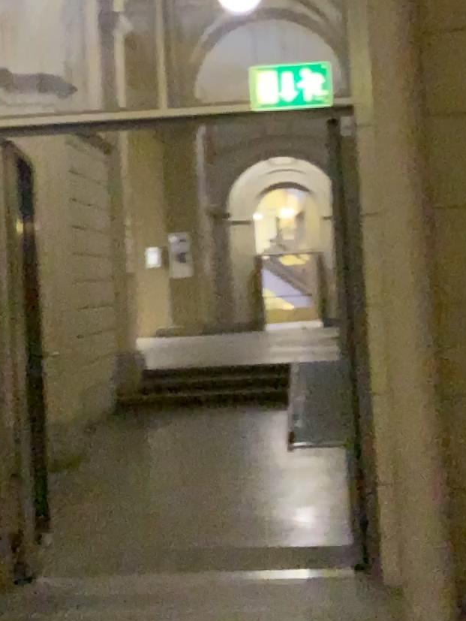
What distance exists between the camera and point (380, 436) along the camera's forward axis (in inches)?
184

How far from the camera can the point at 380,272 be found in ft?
15.0

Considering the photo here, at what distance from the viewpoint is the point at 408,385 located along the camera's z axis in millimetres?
4601

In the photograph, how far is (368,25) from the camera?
456cm

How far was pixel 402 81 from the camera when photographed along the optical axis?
4595mm

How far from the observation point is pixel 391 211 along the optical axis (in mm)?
4565

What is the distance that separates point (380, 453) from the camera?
468 centimetres
